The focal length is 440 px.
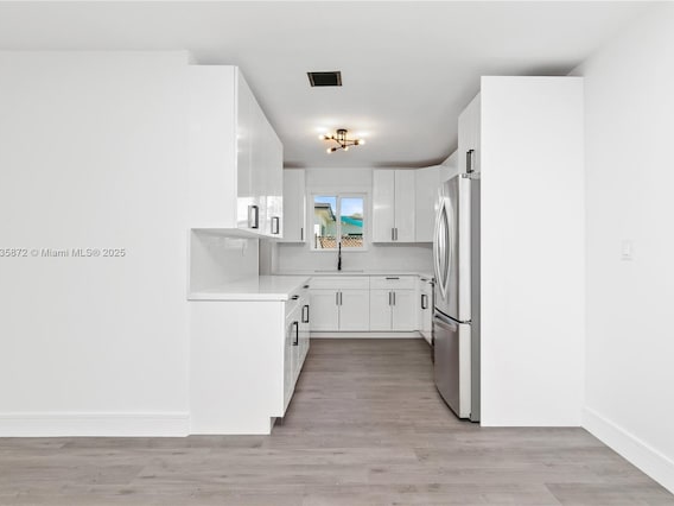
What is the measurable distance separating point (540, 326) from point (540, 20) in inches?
71.7

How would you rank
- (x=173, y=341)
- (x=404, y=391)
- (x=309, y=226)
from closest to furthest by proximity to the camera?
(x=173, y=341), (x=404, y=391), (x=309, y=226)

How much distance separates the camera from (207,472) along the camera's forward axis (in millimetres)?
2270

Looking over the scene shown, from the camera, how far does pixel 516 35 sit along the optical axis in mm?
2516

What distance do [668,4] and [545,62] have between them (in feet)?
2.71

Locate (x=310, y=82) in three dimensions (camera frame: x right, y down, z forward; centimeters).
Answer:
(-20, -128, 328)

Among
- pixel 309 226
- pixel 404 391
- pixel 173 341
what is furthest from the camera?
pixel 309 226

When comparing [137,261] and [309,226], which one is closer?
[137,261]

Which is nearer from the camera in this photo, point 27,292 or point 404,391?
point 27,292

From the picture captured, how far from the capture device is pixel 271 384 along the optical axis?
2.74 m

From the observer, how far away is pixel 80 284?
2766 mm

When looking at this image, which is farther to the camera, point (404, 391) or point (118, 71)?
point (404, 391)

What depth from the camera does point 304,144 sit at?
5.10 metres

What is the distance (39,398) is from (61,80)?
198 centimetres

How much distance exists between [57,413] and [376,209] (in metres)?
4.39

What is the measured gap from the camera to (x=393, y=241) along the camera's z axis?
6124mm

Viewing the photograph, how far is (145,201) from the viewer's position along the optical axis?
277 cm

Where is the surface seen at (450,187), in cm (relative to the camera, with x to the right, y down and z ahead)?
(82, -47, 311)

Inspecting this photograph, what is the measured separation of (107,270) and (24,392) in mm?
902

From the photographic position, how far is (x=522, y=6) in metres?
2.22

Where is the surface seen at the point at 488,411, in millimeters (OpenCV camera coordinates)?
(989, 1034, 2814)

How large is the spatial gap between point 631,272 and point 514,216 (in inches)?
29.4

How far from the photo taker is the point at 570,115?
2.82 m
